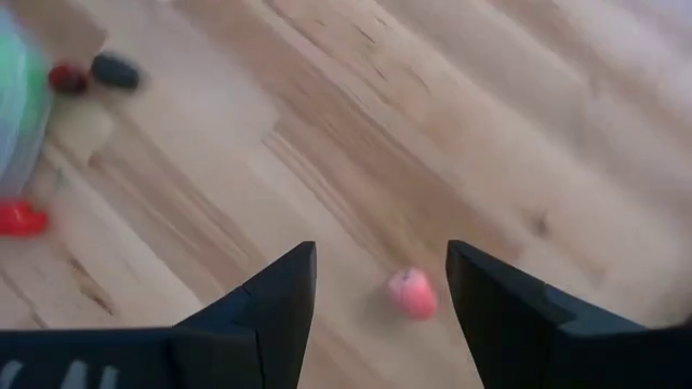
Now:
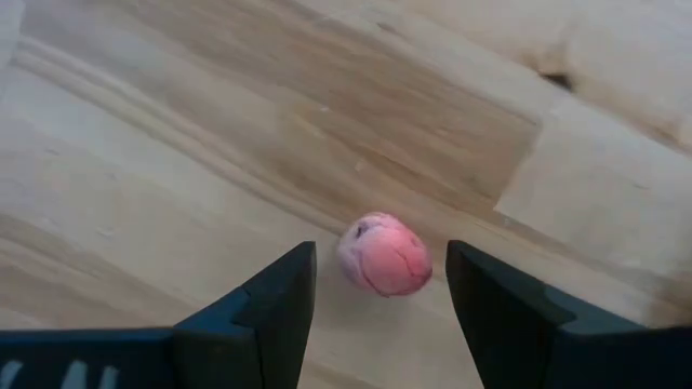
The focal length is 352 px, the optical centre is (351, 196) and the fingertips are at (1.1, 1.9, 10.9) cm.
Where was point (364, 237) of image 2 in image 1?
[409, 279]
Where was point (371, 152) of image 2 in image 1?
[427, 240]
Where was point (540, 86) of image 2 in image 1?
[524, 230]
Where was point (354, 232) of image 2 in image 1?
[401, 275]
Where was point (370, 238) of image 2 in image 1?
[412, 281]
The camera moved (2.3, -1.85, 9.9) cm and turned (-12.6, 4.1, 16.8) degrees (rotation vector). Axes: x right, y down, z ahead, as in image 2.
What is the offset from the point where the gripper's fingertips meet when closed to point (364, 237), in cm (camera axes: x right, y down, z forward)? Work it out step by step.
Same point in image 1: (409, 279)
Lens distortion: small
Without the rotation = (409, 279) rotated by (12.6, -4.1, -16.8) degrees = (392, 185)
Parallax in y = 185 - 237 = -52 px
Pixels from centre = 185 - 196 = -11 px
Depth = (focal length * move down - pixels from centre * move ahead) / parallax = (352 * (-1.85) - (-11) * 9.9) / (-52) = (-651.2 - (-108.9)) / (-52) = -542.3 / (-52) = 10.4 cm
Right of the camera = (x - centre x) * depth / focal length = (364 - 351) * 10.4 / 352 = 0.4 cm
Down from the camera = (y - centre y) * depth / focal length = (237 - 196) * 10.4 / 352 = 1.2 cm
Offset = (right, down, depth) - fingertips = (0.4, 1.2, 10.4) - (1.1, 1.9, 10.9) = (-0.7, -0.7, -0.5) cm
Between the fingers? yes
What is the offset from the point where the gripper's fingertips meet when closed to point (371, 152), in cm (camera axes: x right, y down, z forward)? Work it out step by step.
Same point in image 1: (427, 240)
Lens distortion: small
Without the rotation = (427, 240) rotated by (12.6, -4.1, -16.8) degrees = (400, 143)
Parallax in x = 400 - 371 = 29 px
Pixels from centre = 400 - 351 = 49 px
Depth = (focal length * move right - pixels from centre * move ahead) / parallax = (352 * 2.3 - 49 * 9.9) / 29 = (809.6 - 485.1) / 29 = 324.5 / 29 = 11.2 cm
Right of the camera = (x - centre x) * depth / focal length = (371 - 351) * 11.2 / 352 = 0.6 cm
Down from the camera = (y - centre y) * depth / focal length = (152 - 196) * 11.2 / 352 = -1.4 cm
Offset = (right, down, depth) - fingertips = (0.6, -1.4, 11.2) - (1.1, 1.9, 10.9) = (-0.5, -3.3, 0.3) cm
Between the fingers? no
